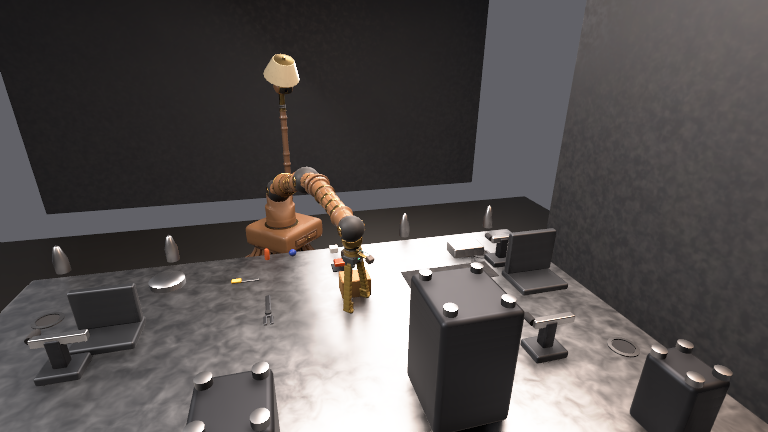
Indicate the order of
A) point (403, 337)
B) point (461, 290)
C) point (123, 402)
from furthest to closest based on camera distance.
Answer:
1. point (403, 337)
2. point (123, 402)
3. point (461, 290)

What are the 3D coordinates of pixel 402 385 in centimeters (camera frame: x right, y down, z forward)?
(5.6, 51.1, 123.9)

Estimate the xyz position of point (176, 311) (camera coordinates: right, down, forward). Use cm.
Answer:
(-79.4, 36.5, 157.2)

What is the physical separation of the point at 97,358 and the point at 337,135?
406.4cm

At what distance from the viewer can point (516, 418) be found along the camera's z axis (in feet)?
3.72

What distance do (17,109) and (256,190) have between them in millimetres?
2446

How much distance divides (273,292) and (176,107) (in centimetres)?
368.9

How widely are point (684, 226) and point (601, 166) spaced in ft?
2.26

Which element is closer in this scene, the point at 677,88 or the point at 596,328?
the point at 596,328

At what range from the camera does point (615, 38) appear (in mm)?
2592

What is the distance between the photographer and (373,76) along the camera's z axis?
16.268 feet

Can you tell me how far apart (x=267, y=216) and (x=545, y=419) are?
192.8 centimetres

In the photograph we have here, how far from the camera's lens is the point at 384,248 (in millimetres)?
2085

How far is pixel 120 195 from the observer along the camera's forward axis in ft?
15.44

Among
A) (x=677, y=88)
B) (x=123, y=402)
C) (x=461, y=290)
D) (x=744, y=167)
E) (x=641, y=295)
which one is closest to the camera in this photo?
(x=461, y=290)

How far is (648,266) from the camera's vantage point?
2.51 metres

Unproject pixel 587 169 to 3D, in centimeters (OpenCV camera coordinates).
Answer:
(144.8, -33.1, 292.5)

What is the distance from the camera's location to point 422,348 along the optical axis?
1096mm

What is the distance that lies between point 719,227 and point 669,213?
10.99 inches

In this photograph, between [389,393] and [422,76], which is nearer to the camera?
[389,393]

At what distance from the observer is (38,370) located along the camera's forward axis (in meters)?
1.28

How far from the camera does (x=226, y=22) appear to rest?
4.36 metres

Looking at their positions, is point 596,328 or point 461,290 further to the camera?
point 596,328
